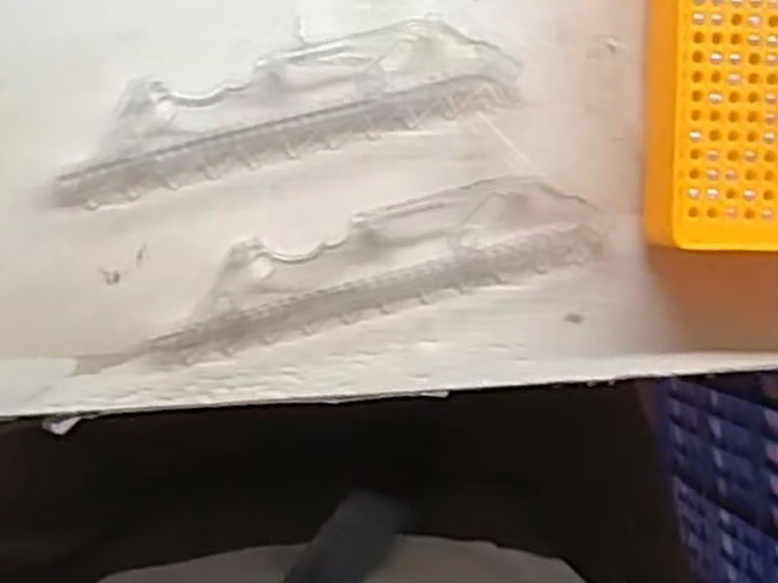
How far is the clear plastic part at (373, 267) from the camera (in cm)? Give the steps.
Endpoints: (139, 348), (601, 233)
Physical size ≈ 17.3 cm
Size in pixels = √((601 - 139)² + (348 - 233)²) = 476 px
Focal length ≈ 960 px
Distance from the camera = focal length × physical size / size in pixels = 960 × 17.3 / 476 = 34.9 cm
